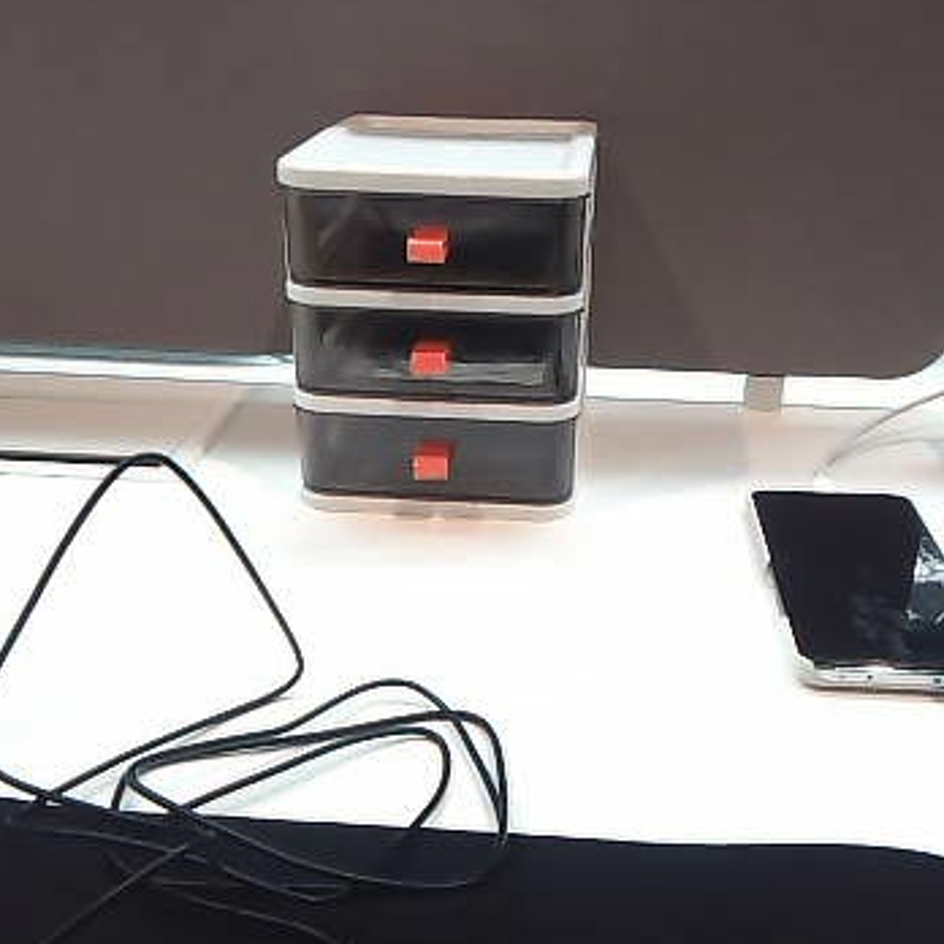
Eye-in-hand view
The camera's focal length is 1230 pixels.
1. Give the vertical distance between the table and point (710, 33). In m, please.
0.202
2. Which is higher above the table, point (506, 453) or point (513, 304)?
point (513, 304)
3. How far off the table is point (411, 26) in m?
0.202
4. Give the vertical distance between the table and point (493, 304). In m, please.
0.102
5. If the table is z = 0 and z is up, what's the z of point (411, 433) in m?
0.039
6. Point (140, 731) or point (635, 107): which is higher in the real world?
point (635, 107)
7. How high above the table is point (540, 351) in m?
0.080
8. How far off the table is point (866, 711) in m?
0.000
